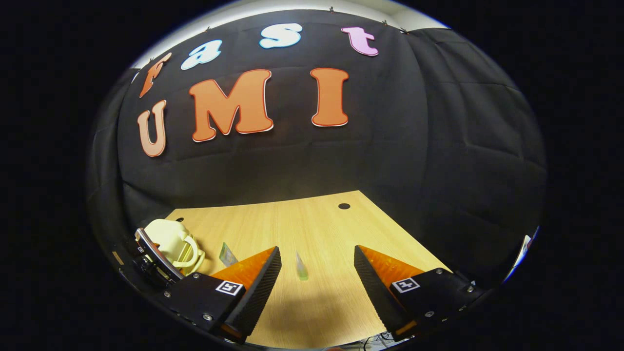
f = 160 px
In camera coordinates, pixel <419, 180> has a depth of 57.0cm.
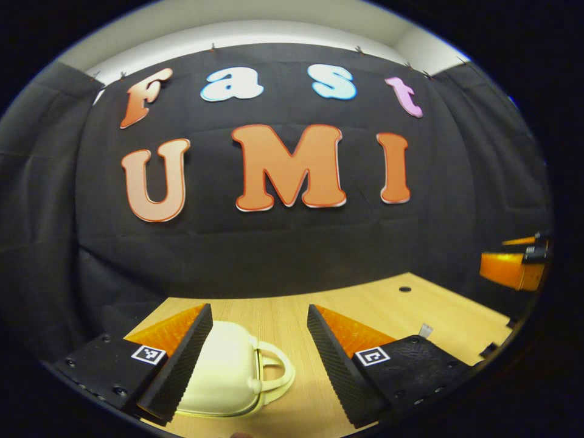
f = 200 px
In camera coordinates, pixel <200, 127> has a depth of 53.1cm.
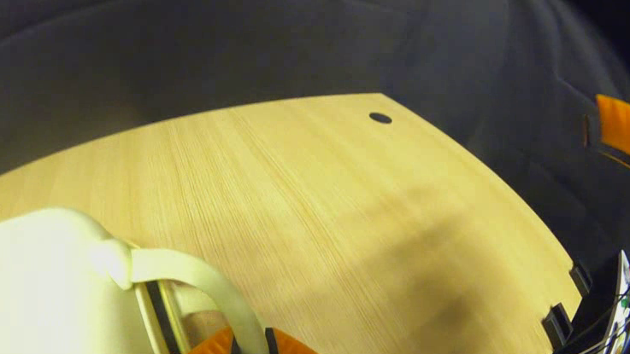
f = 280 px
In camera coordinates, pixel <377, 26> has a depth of 48.1cm.
